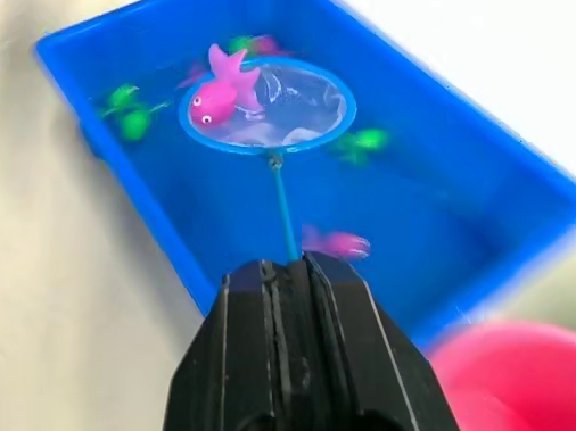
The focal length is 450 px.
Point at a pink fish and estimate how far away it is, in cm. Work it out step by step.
Pixel: (345, 245)
Opposite edges: (303, 238), (368, 249)
Size in the image = sqrt((368 - 303)**2 + (249 - 238)**2) = 66 px
Physical size ~ 3.7 cm
Distance from the camera = focal length * physical size / size in the image = 450 * 3.7 / 66 = 25.2 cm
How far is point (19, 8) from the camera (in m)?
0.43
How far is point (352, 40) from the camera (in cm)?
28.8
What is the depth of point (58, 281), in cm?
27.3
